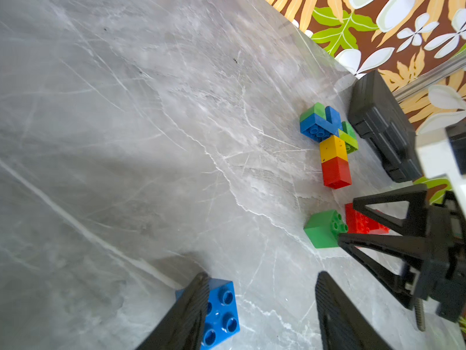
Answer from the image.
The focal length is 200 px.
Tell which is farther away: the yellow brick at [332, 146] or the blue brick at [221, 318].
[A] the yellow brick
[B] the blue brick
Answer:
A
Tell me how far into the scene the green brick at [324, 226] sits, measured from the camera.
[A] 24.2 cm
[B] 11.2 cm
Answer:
A
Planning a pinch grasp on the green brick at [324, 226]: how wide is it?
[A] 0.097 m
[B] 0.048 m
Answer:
B
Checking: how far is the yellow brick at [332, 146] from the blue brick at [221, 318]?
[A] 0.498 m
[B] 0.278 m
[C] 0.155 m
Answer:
B
